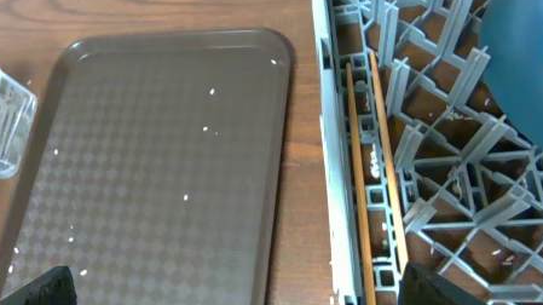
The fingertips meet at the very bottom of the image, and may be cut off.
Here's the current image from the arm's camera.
Lateral shift needed to align the end effector with the dark brown serving tray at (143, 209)? -> left: 9.9 cm
How far should the end effector advance along its axis to be level with the dark brown serving tray? -> 27.0 cm
